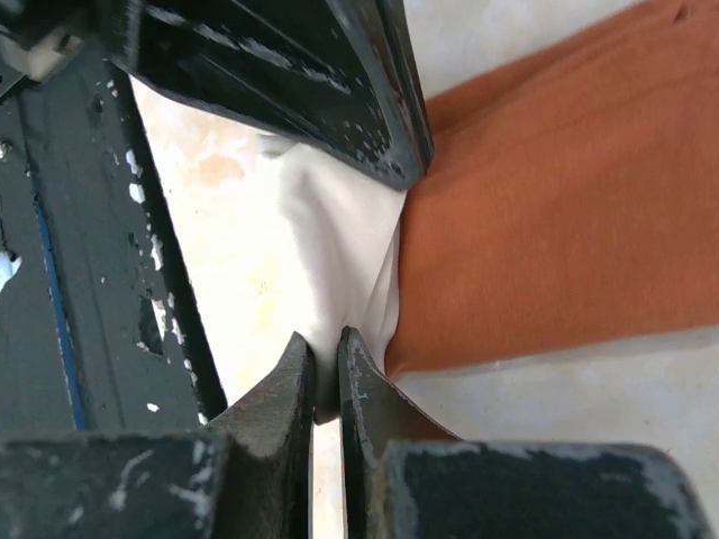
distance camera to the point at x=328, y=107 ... 12.4 cm
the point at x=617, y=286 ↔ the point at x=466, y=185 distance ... 5.0 cm
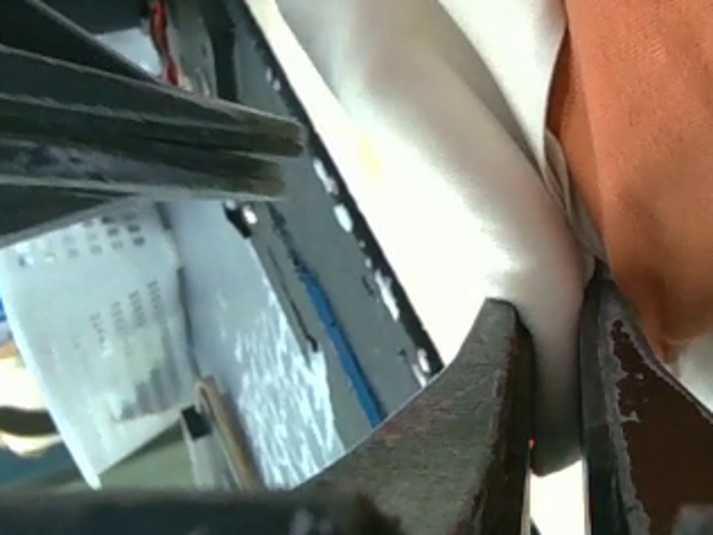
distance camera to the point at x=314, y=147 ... 31.6 cm
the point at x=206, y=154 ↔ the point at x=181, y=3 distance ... 27.8 cm
